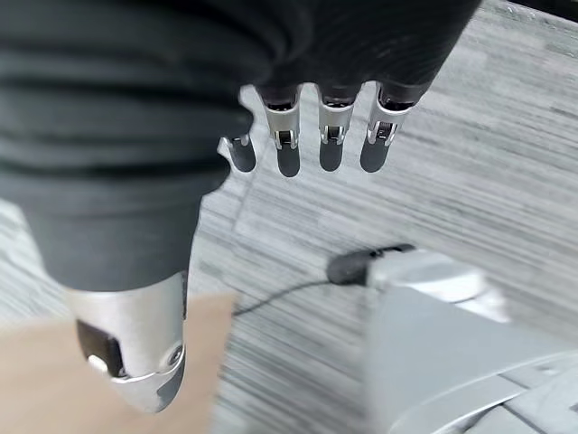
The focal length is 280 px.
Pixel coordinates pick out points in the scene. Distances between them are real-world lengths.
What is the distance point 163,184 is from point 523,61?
804 millimetres

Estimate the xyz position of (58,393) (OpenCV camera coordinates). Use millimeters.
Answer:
(-173, 131, 227)

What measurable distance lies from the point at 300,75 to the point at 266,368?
641mm

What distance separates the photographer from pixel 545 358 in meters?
0.207

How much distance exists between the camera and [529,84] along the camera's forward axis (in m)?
0.561

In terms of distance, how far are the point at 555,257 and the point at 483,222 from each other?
136 millimetres

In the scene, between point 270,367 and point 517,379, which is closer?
point 517,379

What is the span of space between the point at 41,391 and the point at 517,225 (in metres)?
0.731

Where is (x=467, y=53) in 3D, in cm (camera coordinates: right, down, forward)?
(40.0, -36.6, 59.1)

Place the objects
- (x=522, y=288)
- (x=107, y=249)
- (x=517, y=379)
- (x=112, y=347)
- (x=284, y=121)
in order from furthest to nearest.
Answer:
(x=522, y=288), (x=517, y=379), (x=284, y=121), (x=112, y=347), (x=107, y=249)

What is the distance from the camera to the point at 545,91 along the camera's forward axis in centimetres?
55.4

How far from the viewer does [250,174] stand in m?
0.664

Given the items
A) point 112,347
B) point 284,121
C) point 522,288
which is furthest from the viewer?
point 522,288

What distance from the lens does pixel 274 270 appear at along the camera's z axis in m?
0.632

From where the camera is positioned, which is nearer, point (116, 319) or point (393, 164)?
point (116, 319)

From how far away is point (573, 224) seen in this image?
1.720 feet

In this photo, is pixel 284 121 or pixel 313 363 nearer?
pixel 284 121

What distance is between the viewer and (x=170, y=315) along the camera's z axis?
3.68 inches

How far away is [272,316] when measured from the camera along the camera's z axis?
0.624 meters

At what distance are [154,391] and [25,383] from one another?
0.552 feet

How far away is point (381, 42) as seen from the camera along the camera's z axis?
0.061m

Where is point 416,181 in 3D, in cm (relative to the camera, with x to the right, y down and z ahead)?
(29.2, -10.1, 58.8)

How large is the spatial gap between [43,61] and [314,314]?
609mm
